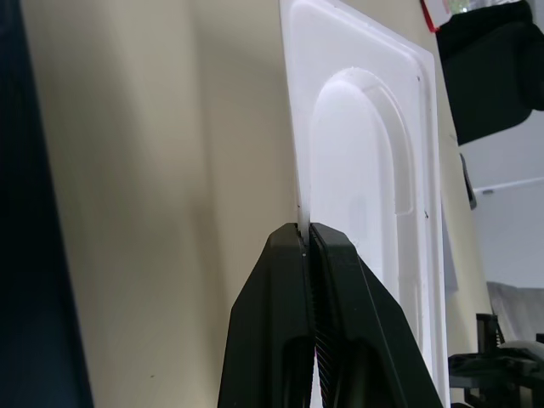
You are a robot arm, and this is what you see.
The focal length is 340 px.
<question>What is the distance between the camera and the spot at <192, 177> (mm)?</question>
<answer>132mm.</answer>
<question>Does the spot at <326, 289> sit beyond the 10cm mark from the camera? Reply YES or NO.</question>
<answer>NO.</answer>
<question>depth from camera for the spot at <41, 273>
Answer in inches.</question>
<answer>3.5in.</answer>
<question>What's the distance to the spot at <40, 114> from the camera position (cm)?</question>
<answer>9.3cm.</answer>
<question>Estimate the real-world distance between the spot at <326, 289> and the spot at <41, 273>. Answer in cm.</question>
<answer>7.6cm.</answer>
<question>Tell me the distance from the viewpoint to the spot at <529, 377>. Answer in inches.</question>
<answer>8.6in.</answer>
